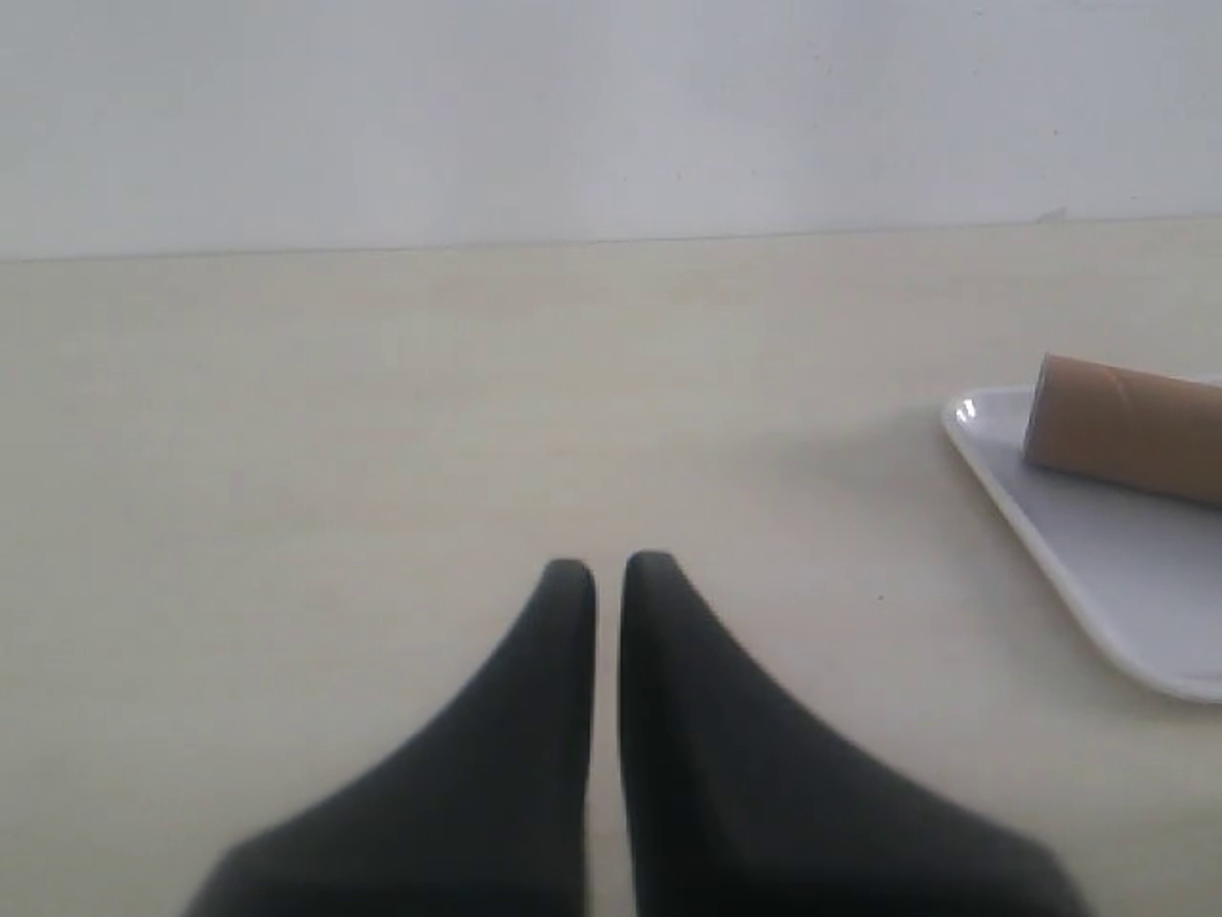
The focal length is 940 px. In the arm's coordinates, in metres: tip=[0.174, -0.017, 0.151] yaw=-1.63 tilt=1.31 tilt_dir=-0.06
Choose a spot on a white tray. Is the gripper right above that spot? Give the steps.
White tray: pixel (1131, 558)
Spot straight below the gripper: below the image
Error right in the image ≈ 0.210 m
Error up in the image ≈ 0.201 m
Image right, in the arm's axes = (cos(yaw), sin(yaw)) = (cos(-1.63), sin(-1.63)) = (-0.059, -0.998)
Image up, in the arm's axes = (-sin(yaw), cos(yaw)) = (0.998, -0.059)
Move = error right × image right + error up × image up = 0.210 × (-0.059, -0.998) + 0.201 × (0.998, -0.059) = (0.188, -0.221) m
New position = tip + move = (0.174, -0.017) + (0.188, -0.221) = (0.362, -0.238) m
Length of the move = √(0.188² + (-0.221)²) = 0.290 m
Lined up (within 0.02 m)? 0.290 ≥ 0.02, so no
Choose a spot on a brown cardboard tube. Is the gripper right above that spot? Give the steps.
Brown cardboard tube: pixel (1142, 430)
Spot straight below the gripper: below the image
Error right in the image ≈ 0.222 m
Error up in the image ≈ 0.242 m
Image right, in the arm's axes = (cos(yaw), sin(yaw)) = (cos(-1.63), sin(-1.63)) = (-0.059, -0.998)
Image up, in the arm's axes = (-sin(yaw), cos(yaw)) = (0.998, -0.059)
Move = error right × image right + error up × image up = 0.222 × (-0.059, -0.998) + 0.242 × (0.998, -0.059) = (0.228, -0.236) m
New position = tip + move = (0.174, -0.017) + (0.228, -0.236) = (0.402, -0.253) m
Length of the move = √(0.228² + (-0.236)²) = 0.328 m
Lined up (within 0.02 m)? 0.328 ≥ 0.02, so no
